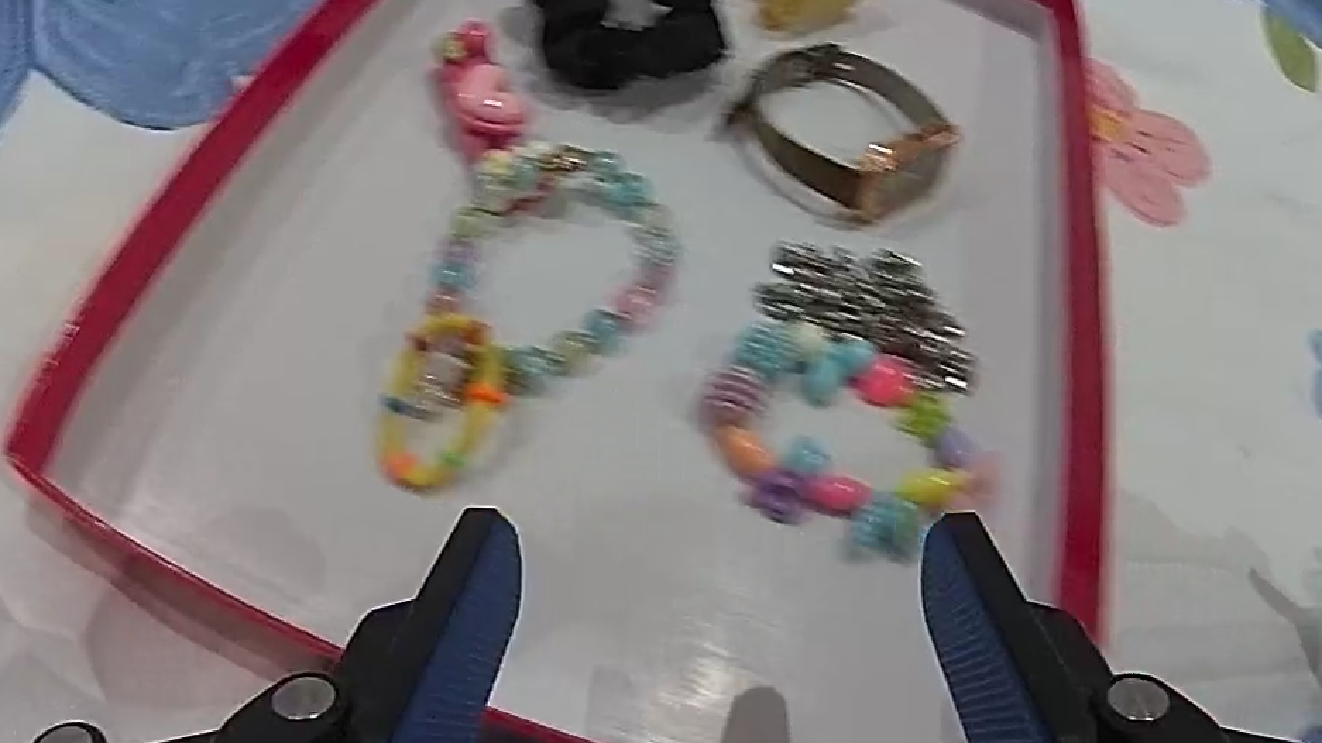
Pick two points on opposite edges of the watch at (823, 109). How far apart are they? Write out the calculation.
Real size ≈ 6.1 cm
Endpoints: (763, 65), (930, 188)
Size in the image = √((930 − 763)² + (188 − 65)²) = 207 px
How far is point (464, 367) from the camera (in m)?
0.175
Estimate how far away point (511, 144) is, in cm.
21.8
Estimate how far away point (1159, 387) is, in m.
0.232
